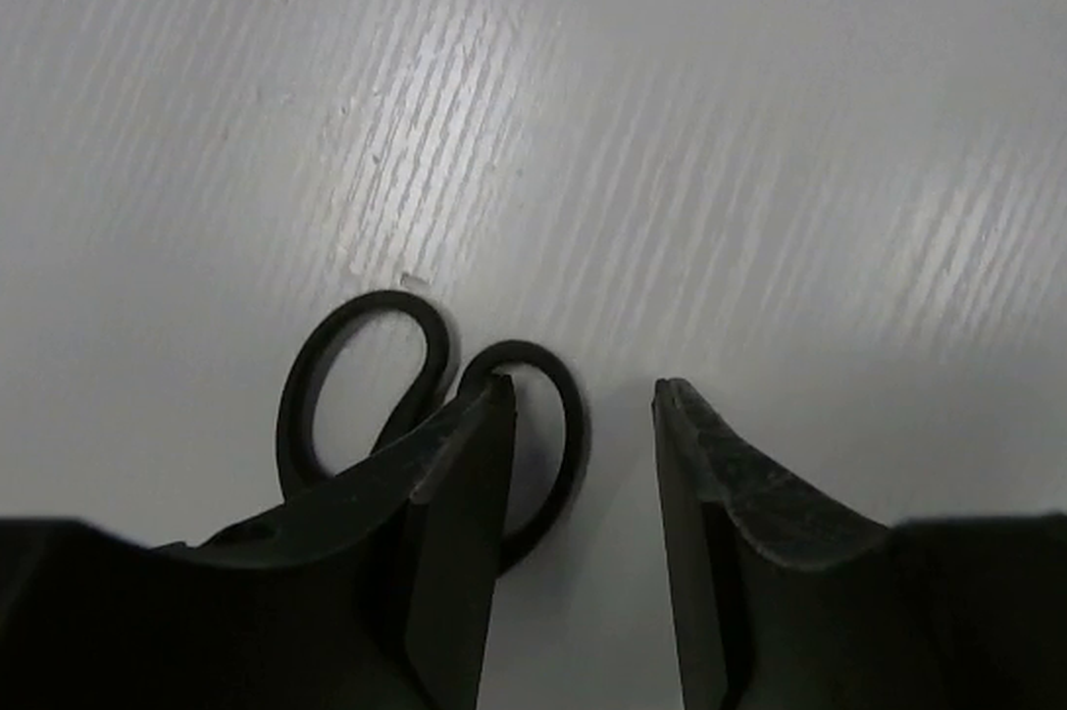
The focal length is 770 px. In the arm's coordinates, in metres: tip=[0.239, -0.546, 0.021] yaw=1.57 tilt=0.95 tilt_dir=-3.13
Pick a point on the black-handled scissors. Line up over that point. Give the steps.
Black-handled scissors: pixel (299, 463)
Spot straight below the gripper: (577, 390)
Offset right in the image ≈ -0.051 m
Offset up in the image ≈ -0.014 m
Image right, in the arm's axes = (cos(yaw), sin(yaw)) = (cos(1.57), sin(1.57)) = (0.001, 1.000)
Image up, in the arm's axes = (-sin(yaw), cos(yaw)) = (-1.000, 0.001)
Move = offset right · image right + offset up · image up = -0.051 · (0.001, 1.000) + (-0.014) · (-1.000, 0.001) = (0.014, -0.051) m
New position = tip + move = (0.239, -0.546) + (0.014, -0.051) = (0.253, -0.597) m
Distance to move = √(0.014² + (-0.051)²) = 0.053 m
Lined up before moving (within 0.02 m)? 0.053 ≥ 0.02, so no
